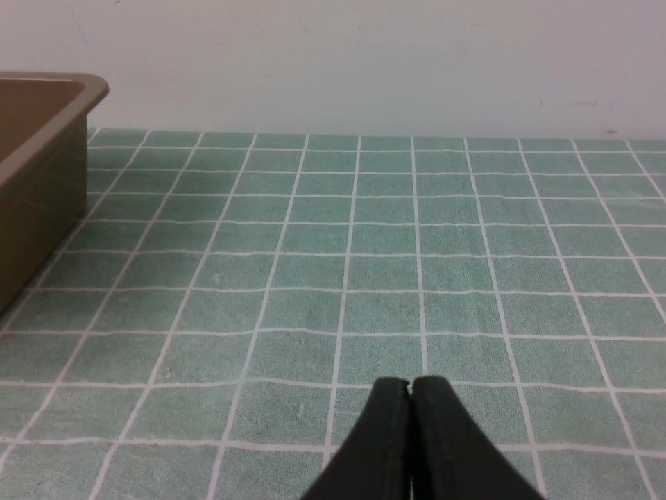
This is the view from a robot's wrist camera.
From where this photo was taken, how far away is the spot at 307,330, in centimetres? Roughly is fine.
Roughly 36 cm.
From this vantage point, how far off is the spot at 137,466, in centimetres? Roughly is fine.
That's 29 cm.
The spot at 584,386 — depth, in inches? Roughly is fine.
Close to 12 in.
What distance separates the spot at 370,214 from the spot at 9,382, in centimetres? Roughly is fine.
Approximately 25 cm.
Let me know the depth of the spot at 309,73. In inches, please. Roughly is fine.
Close to 22 in.
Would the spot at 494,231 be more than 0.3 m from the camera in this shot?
Yes.
